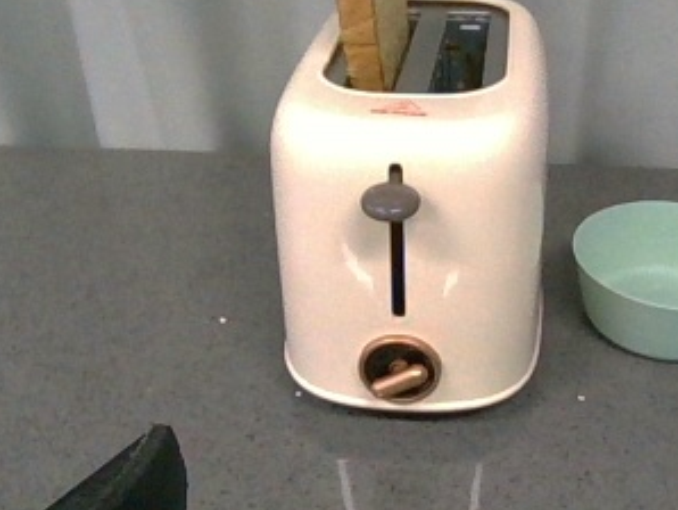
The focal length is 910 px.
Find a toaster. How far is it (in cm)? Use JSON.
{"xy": [408, 187], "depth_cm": 37.8}
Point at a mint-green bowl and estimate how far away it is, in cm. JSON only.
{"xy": [676, 278], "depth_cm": 57.7}
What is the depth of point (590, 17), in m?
0.678
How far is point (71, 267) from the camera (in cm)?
59.3
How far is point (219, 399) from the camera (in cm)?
48.0
